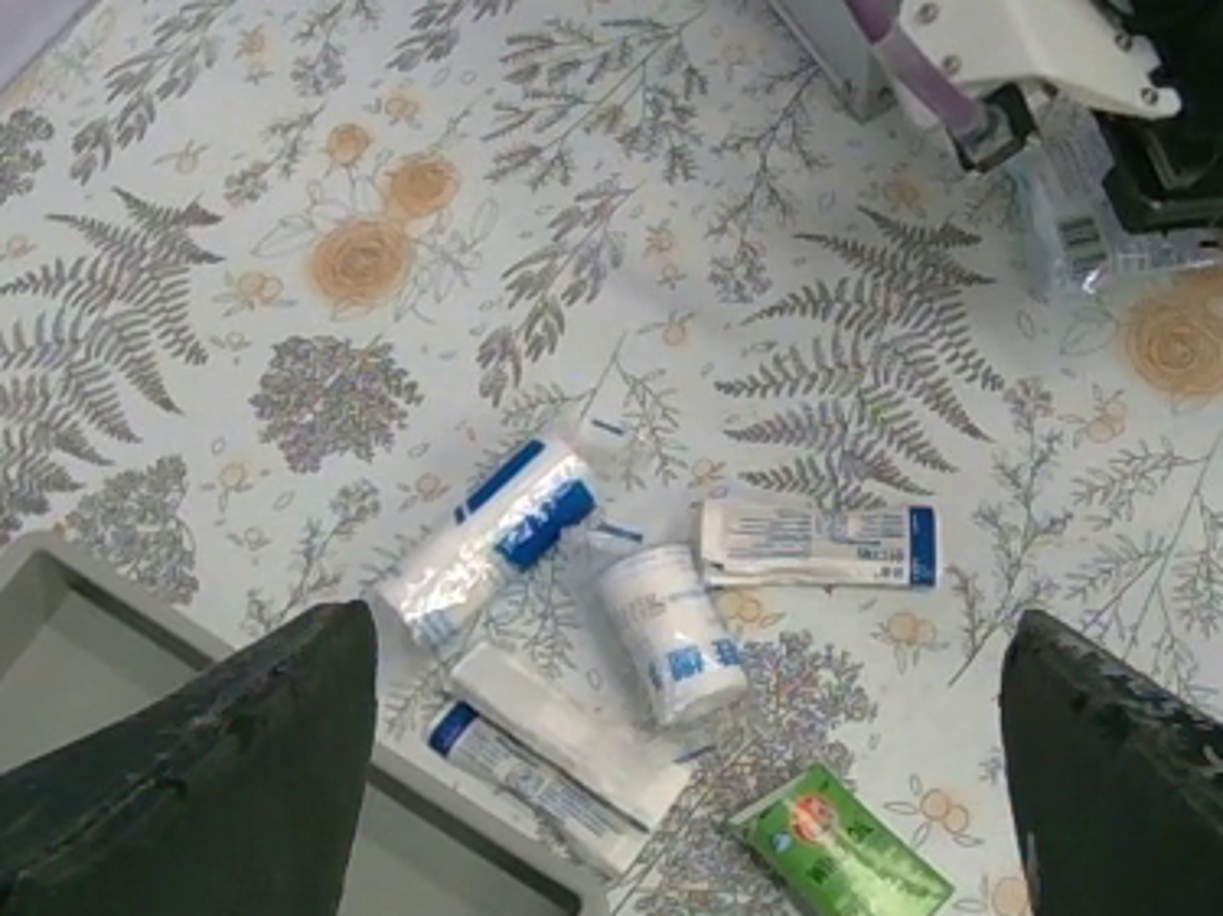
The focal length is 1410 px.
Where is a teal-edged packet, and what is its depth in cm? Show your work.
Position in the image: (859, 875)
Edges: (802, 899), (878, 823)
Size in the image = √((878 − 802)² + (899 − 823)²) = 107 px
Actual size ≈ 3.3 cm
Depth = focal length × actual size / size in the image = 1410 × 3.3 / 107 = 43.5 cm
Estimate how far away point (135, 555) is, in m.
0.50
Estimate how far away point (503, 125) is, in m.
0.57
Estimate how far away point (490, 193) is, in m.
0.56
